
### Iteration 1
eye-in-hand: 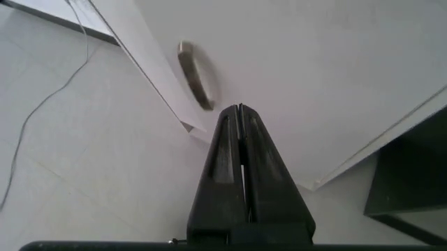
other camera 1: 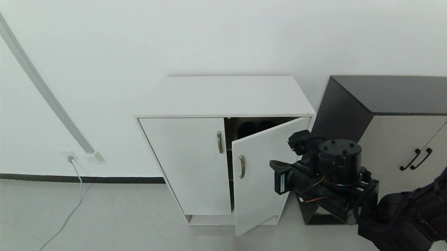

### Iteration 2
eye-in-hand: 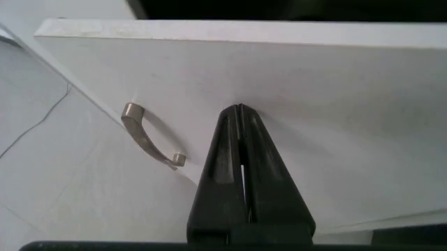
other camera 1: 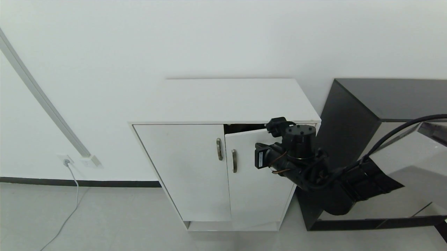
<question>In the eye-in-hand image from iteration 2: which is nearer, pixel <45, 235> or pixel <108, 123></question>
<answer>pixel <45, 235></answer>
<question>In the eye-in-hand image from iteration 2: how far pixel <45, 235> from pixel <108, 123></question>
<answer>approx. 509 mm</answer>
